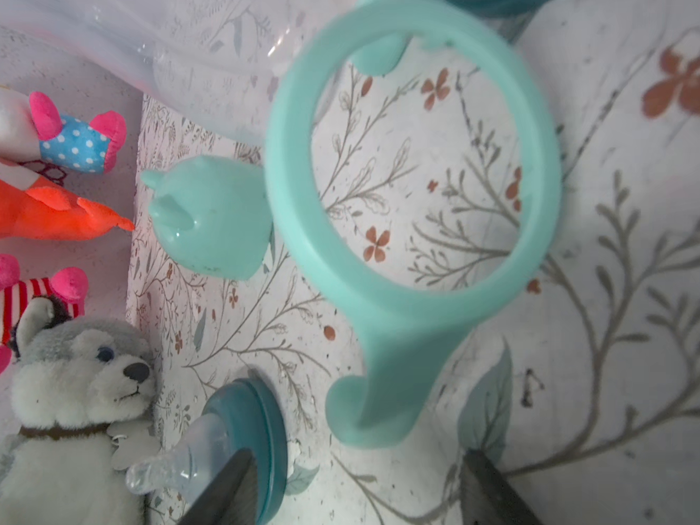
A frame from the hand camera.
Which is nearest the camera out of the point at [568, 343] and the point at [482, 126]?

point at [568, 343]

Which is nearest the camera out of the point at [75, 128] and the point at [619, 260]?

point at [619, 260]

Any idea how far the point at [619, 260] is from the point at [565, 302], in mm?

14

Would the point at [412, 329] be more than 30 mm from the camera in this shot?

Yes.

